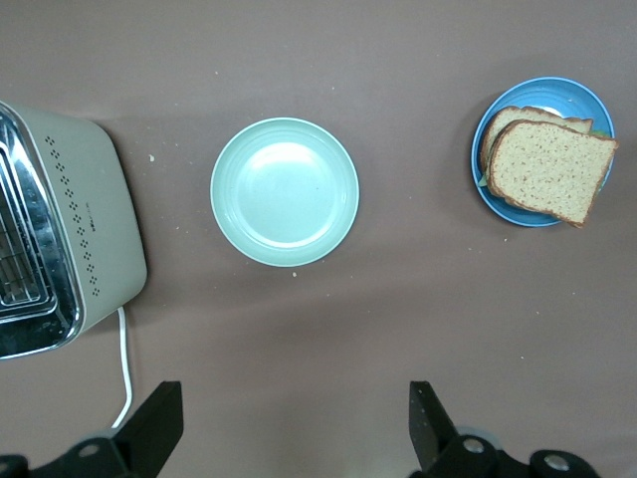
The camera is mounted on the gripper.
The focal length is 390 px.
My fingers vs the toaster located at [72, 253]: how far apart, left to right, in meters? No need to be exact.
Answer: Left: 0.24 meters
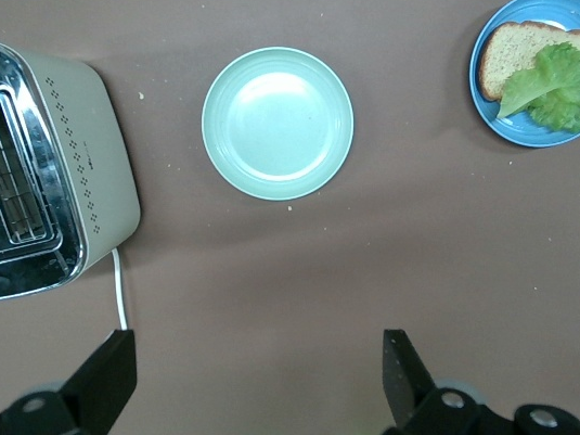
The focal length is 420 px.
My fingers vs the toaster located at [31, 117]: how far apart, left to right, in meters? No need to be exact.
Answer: Left: 0.23 meters
